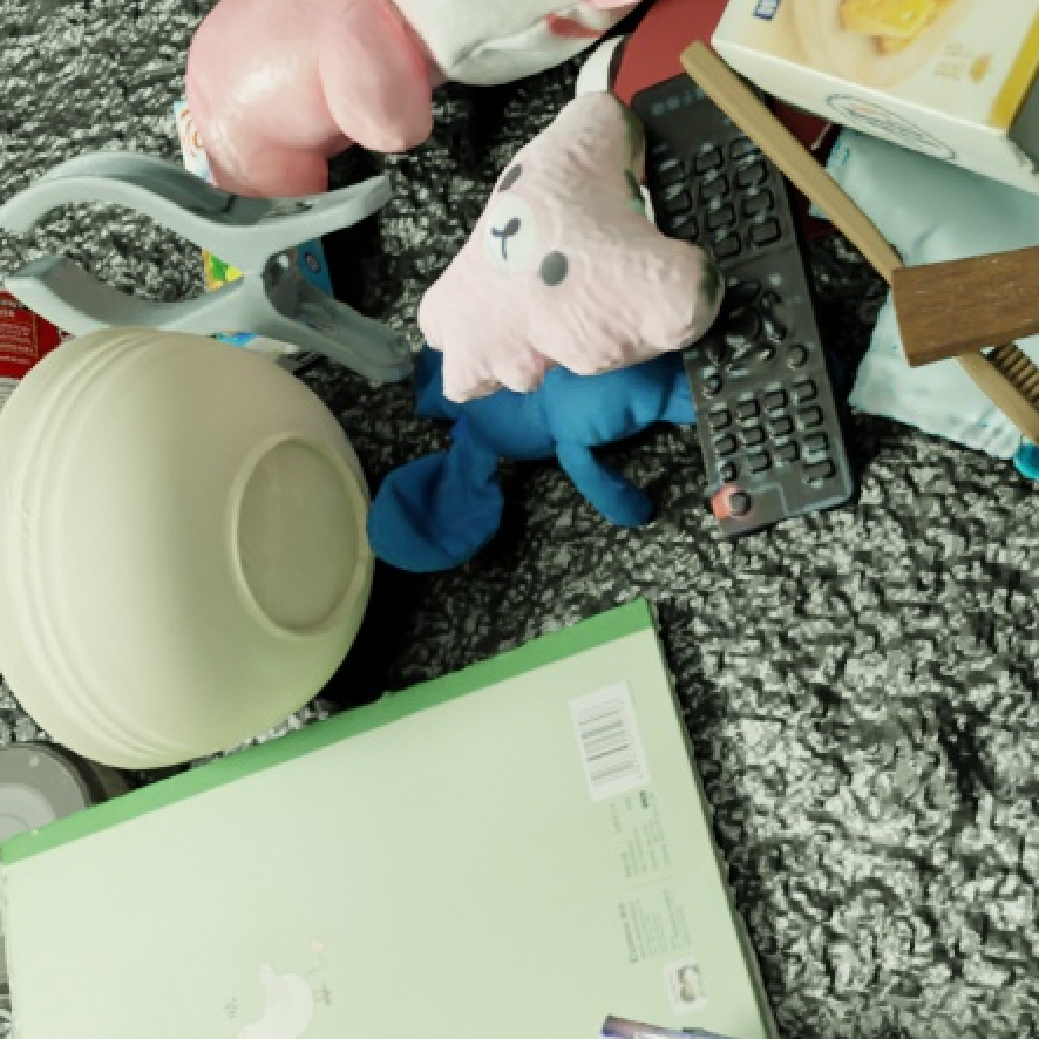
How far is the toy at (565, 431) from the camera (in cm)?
70.9
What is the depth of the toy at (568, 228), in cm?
66.1
